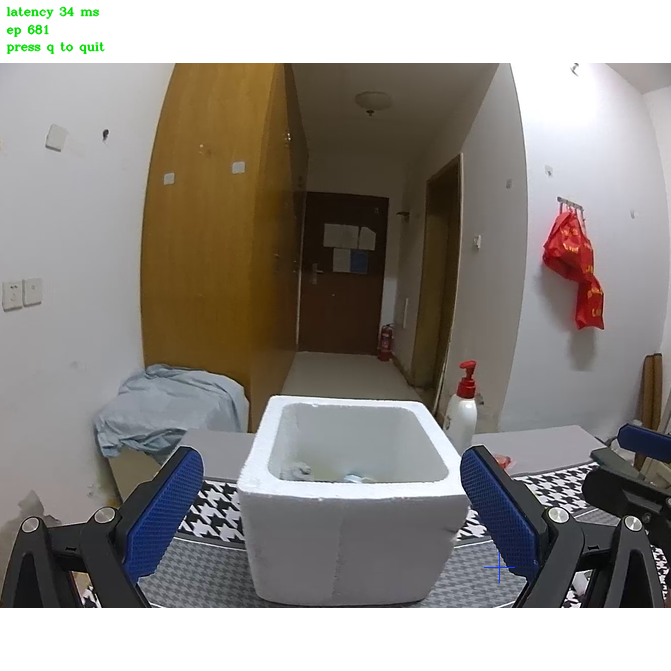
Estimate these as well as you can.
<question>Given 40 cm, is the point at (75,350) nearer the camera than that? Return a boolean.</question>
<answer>False</answer>
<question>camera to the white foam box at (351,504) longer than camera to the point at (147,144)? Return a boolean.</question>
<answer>False</answer>
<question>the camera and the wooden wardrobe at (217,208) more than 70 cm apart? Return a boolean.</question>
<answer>True</answer>
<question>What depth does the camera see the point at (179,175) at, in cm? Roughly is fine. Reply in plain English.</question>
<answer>Somewhere near 124 cm.</answer>
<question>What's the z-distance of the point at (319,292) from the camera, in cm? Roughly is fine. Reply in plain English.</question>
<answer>About 393 cm.</answer>
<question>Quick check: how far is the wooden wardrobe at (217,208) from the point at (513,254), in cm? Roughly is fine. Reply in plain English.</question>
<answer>Just about 146 cm.</answer>
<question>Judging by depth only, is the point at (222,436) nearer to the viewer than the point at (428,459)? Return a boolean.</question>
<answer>False</answer>
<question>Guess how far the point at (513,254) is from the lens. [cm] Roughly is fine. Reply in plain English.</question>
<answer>It's roughly 139 cm from the lens.</answer>
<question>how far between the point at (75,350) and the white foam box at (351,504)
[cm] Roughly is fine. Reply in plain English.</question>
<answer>Approximately 121 cm.</answer>
